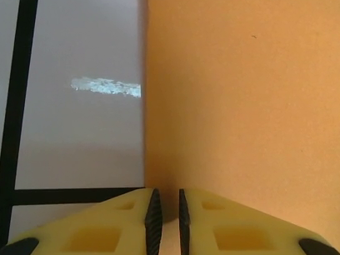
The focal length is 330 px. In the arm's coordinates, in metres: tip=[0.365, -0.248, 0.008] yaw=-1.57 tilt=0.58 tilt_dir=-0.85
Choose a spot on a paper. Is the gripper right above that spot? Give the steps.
Paper: at (281, 48)
Spot straight below the gripper: (168, 203)
Gap right in the image ~ 0.037 m
Gap up in the image ~ 0.044 m
Image right, in the arm's axes = (cos(yaw), sin(yaw)) = (cos(-1.57), sin(-1.57)) = (0.001, -1.000)
Image up, in the arm's axes = (-sin(yaw), cos(yaw)) = (1.000, 0.001)
Move = gap right * image right + gap up * image up = 0.037 * (0.001, -1.000) + 0.044 * (1.000, 0.001) = (0.044, -0.037) m
New position = tip + move = (0.365, -0.248) + (0.044, -0.037) = (0.409, -0.285) m
Length of the move = sqrt(0.044**2 + (-0.037)**2) = 0.057 m
Lined up (within 0.02 m)? 0.057 >= 0.02, so no
